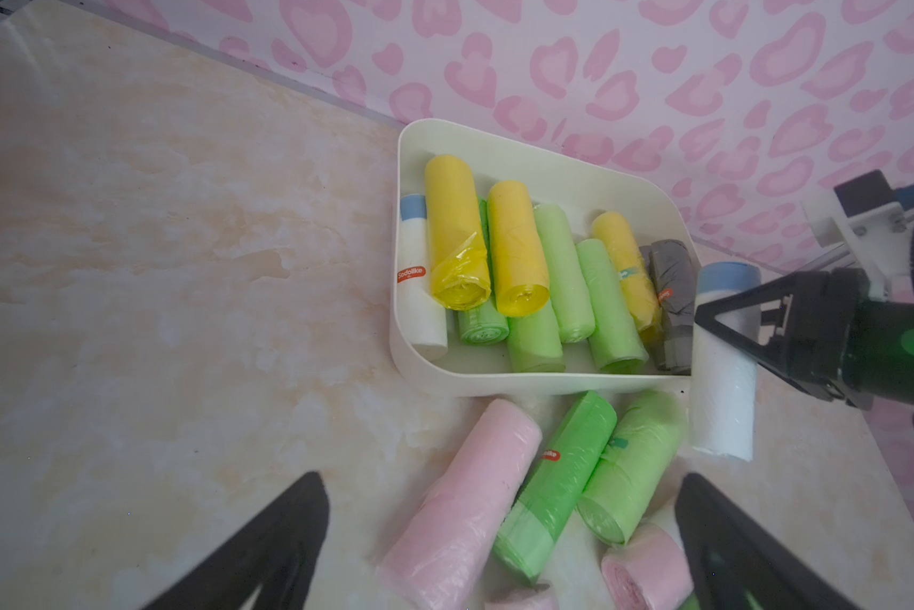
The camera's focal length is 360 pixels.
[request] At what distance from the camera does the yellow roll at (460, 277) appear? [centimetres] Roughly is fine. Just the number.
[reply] 28
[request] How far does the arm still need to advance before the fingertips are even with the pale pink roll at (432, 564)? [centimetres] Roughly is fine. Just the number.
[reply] 6
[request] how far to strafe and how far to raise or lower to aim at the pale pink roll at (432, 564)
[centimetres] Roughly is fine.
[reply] 4 left / 15 down
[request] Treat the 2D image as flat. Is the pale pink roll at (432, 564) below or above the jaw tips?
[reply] below
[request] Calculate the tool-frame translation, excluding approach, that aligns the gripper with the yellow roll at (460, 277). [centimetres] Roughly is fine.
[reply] 3 left / 3 down
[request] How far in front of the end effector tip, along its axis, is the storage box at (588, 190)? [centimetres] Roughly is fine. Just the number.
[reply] 41
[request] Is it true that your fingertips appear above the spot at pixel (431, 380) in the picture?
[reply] no
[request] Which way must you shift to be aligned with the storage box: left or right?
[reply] right
